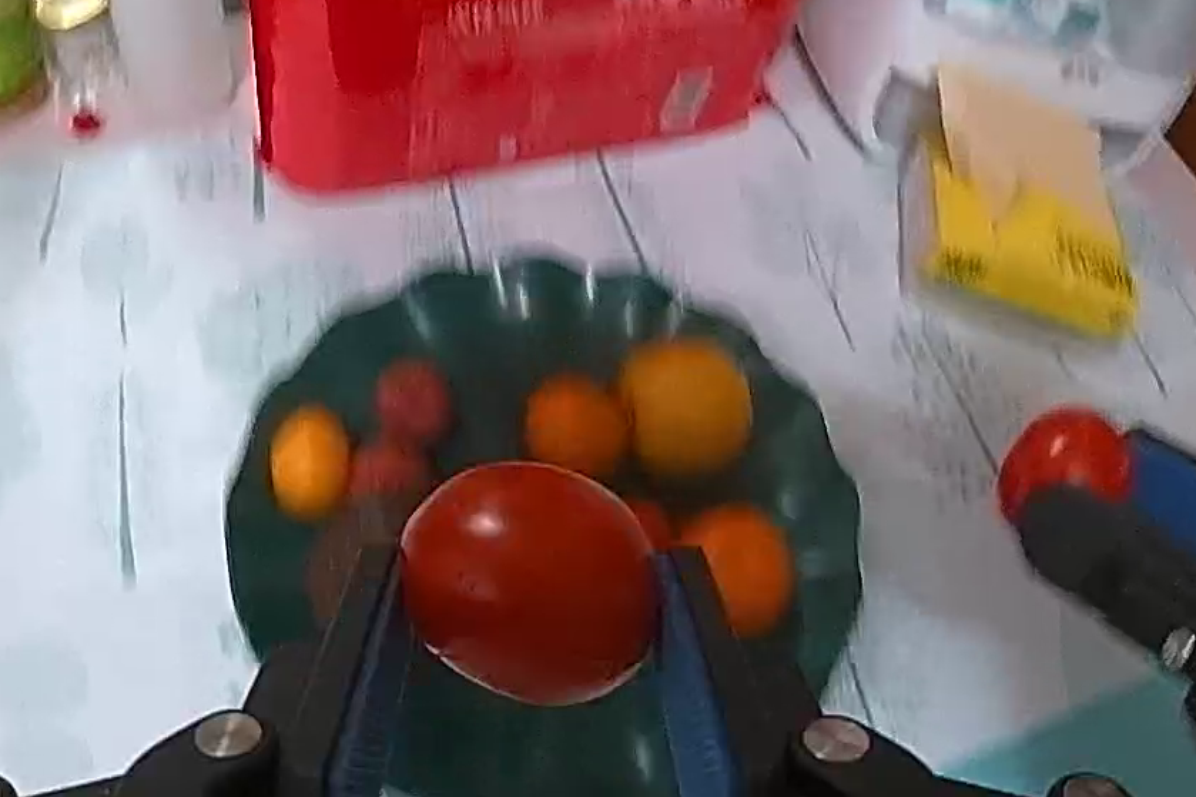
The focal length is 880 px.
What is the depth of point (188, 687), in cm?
28.8
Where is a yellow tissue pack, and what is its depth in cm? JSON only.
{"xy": [1008, 213], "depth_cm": 39.0}
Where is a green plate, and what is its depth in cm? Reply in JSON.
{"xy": [493, 759], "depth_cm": 27.7}
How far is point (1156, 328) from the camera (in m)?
0.443
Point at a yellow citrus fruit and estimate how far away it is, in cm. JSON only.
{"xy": [683, 392], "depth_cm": 32.7}
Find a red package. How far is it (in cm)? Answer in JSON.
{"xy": [438, 64], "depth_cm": 36.8}
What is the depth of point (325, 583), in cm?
26.5
